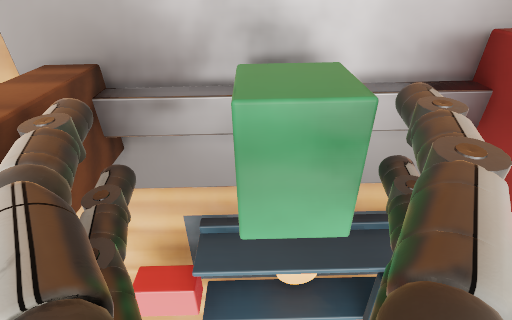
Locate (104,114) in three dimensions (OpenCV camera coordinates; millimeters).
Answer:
(-104, -31, 198)

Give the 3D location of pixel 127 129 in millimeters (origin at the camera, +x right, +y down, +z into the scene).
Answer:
(-91, -22, 204)

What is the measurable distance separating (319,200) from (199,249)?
0.563 ft

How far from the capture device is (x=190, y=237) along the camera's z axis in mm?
317

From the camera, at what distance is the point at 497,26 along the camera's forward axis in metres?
0.194

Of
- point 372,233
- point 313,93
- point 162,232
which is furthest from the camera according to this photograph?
point 162,232

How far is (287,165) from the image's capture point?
0.131 metres

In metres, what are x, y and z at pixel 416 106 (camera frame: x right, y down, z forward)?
(0.058, -0.019, 0.105)

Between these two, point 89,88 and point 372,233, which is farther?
point 372,233

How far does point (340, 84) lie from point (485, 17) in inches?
5.65

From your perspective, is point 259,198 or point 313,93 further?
point 259,198

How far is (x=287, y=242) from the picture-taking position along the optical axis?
11.06 inches

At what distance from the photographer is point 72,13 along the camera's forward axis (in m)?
0.185

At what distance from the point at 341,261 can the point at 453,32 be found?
7.84 inches

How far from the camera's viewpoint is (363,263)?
0.259 metres

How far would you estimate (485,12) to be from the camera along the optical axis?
0.189m

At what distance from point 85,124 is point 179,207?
19.0cm

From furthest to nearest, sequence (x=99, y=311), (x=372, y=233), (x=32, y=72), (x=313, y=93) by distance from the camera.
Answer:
(x=372, y=233) > (x=32, y=72) > (x=313, y=93) > (x=99, y=311)

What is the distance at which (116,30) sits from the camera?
0.191 meters

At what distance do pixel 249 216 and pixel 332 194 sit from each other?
4.3 centimetres

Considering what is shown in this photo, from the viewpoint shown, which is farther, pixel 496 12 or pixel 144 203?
pixel 144 203

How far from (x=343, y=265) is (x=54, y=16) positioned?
290 millimetres

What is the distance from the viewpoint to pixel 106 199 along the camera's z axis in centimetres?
12.1
